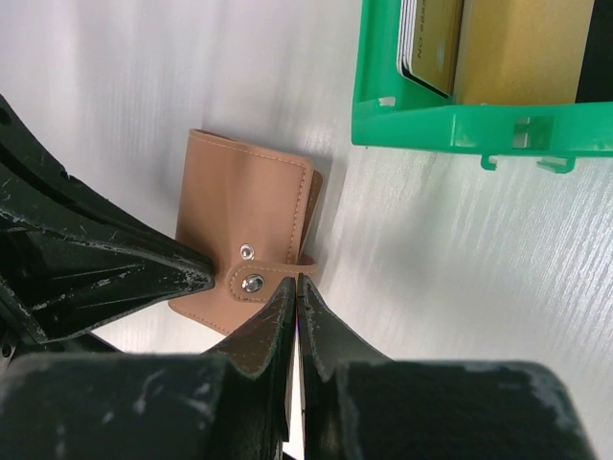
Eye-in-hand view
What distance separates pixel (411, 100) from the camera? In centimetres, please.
about 12.3 centimetres
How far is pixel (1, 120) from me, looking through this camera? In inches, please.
about 5.8 inches
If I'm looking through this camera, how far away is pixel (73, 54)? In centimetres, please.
about 24.7 centimetres
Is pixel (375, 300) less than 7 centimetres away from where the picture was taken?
no
